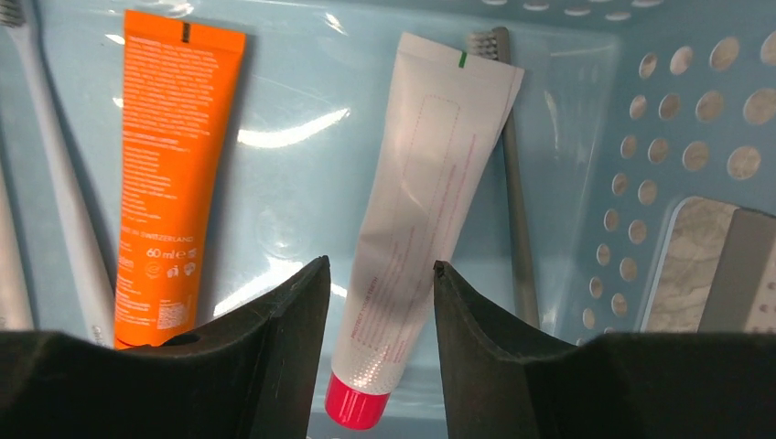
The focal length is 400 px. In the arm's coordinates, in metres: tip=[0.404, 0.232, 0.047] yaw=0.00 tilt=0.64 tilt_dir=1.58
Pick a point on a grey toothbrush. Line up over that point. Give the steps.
Grey toothbrush: at (515, 210)
Going straight down, the gripper lands at: (379, 267)
Error right in the image ≈ 0.059 m
Error up in the image ≈ 0.015 m
Image right, in the arm's axes = (cos(yaw), sin(yaw)) = (cos(0.00), sin(0.00)) = (1.000, 0.000)
Image up, in the arm's axes = (-sin(yaw), cos(yaw)) = (0.000, 1.000)
Move = error right × image right + error up × image up = 0.059 × (1.000, 0.000) + 0.015 × (0.000, 1.000) = (0.059, 0.015) m
Target = tip + move = (0.404, 0.232) + (0.059, 0.015) = (0.463, 0.247) m
Length of the move = √(0.059² + 0.015²) = 0.061 m
Lined up already (within 0.02 m)? 0.061 ≥ 0.02, so no
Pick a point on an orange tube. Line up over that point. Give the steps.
Orange tube: at (175, 175)
Going straight down, the gripper lands at: (379, 267)
Error right in the image ≈ -0.078 m
Error up in the image ≈ 0.034 m
Image right, in the arm's axes = (cos(yaw), sin(yaw)) = (cos(0.00), sin(0.00)) = (1.000, 0.000)
Image up, in the arm's axes = (-sin(yaw), cos(yaw)) = (0.000, 1.000)
Move = error right × image right + error up × image up = -0.078 × (1.000, 0.000) + 0.034 × (0.000, 1.000) = (-0.078, 0.034) m
Target = tip + move = (0.404, 0.232) + (-0.078, 0.034) = (0.326, 0.266) m
Length of the move = √((-0.078)² + 0.034²) = 0.085 m
Lined up already (within 0.02 m)? 0.085 ≥ 0.02, so no
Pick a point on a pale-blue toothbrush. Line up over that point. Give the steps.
Pale-blue toothbrush: at (70, 210)
Going straight down, the gripper lands at: (379, 267)
Error right in the image ≈ -0.132 m
Error up in the image ≈ 0.017 m
Image right, in the arm's axes = (cos(yaw), sin(yaw)) = (cos(0.00), sin(0.00)) = (1.000, 0.000)
Image up, in the arm's axes = (-sin(yaw), cos(yaw)) = (0.000, 1.000)
Move = error right × image right + error up × image up = -0.132 × (1.000, 0.000) + 0.017 × (0.000, 1.000) = (-0.132, 0.017) m
Target = tip + move = (0.404, 0.232) + (-0.132, 0.017) = (0.272, 0.249) m
Length of the move = √((-0.132)² + 0.017²) = 0.133 m
Lined up already (within 0.02 m)? 0.133 ≥ 0.02, so no
